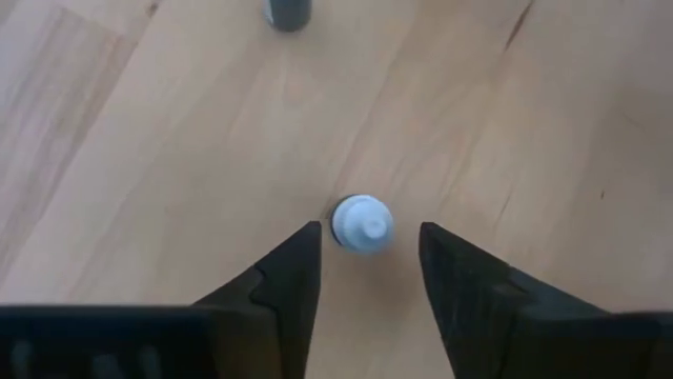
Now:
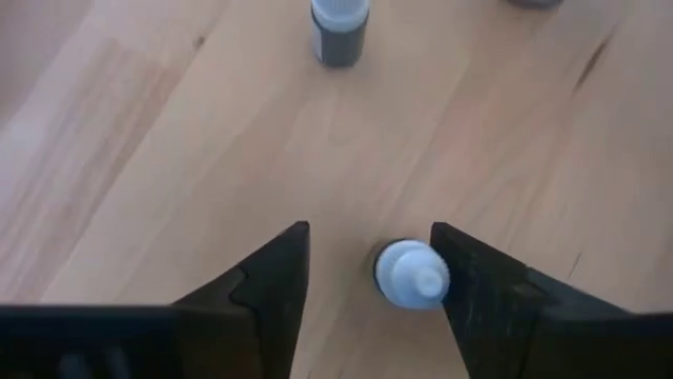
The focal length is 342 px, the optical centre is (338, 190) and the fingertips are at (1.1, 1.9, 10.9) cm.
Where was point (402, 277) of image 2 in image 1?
[353, 224]
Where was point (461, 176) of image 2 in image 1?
[402, 134]
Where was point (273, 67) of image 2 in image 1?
[227, 32]
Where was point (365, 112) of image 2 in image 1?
[316, 74]
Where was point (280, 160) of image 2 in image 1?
[237, 127]
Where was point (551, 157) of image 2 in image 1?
[481, 115]
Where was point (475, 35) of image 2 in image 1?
out of view
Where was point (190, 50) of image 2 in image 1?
[144, 15]
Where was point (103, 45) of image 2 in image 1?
[52, 14]
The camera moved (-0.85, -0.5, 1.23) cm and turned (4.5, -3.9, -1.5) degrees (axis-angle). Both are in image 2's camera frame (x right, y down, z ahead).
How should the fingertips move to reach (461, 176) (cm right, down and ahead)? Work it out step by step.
In image 1: (402, 134)
Lens distortion: small
With the camera's turn undone = (402, 134) rotated by (-4.5, 3.9, 1.5) degrees = (427, 163)
Shift in x = 427 - 461 = -34 px
Pixels from centre = 427 - 338 = 89 px
Depth = (focal length * move right - pixels from centre * move ahead) / shift = (342 * (-0.85) - 89 * 1.23) / (-34) = (-290.7 - 109.47) / (-34) = -400.17 / (-34) = 11.8 cm
Right of the camera = (x - centre x) * depth / focal length = (461 - 338) * 11.8 / 342 = 4.2 cm
Down from the camera = (y - centre y) * depth / focal length = (176 - 190) * 11.8 / 342 = -0.5 cm
Offset = (right, down, depth) - fingertips = (4.2, -0.5, 11.8) - (1.1, 1.9, 10.9) = (3.1, -2.4, 0.9) cm
Between the fingers? no
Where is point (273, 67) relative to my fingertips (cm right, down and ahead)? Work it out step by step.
In image 1: (227, 32)
Lens distortion: small, but the point shifts too little to triangulate reliably
Estimated depth ~ 12.8 cm
Right of the camera = (x - centre x) * depth / focal length = (273 - 338) * 12.8 / 342 = -2.4 cm
Down from the camera = (y - centre y) * depth / focal length = (67 - 190) * 12.8 / 342 = -4.6 cm
Offset = (right, down, depth) - fingertips = (-2.4, -4.6, 12.8) - (1.1, 1.9, 10.9) = (-3.5, -6.5, 1.9) cm
Between the fingers? no
